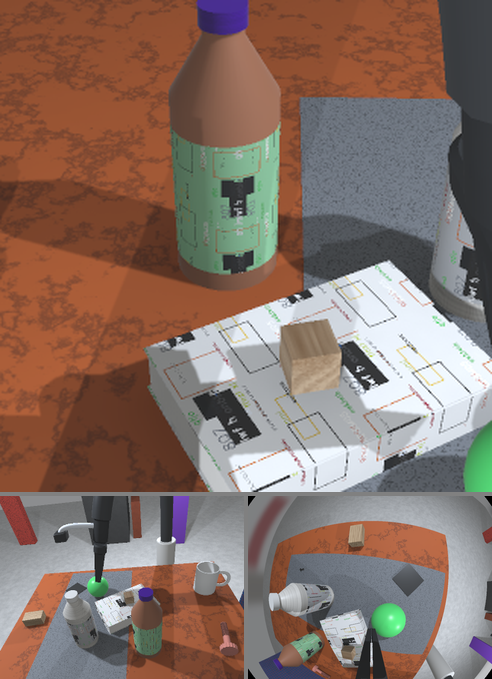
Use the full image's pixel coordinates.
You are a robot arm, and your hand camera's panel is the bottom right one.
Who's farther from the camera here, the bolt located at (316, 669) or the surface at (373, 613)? bolt located at (316, 669)
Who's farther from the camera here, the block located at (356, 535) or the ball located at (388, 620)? block
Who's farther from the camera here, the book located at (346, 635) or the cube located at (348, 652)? book
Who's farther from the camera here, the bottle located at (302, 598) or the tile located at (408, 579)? tile
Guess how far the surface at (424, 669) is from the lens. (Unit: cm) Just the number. 86.4
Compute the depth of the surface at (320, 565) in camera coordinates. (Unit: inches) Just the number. 10.0
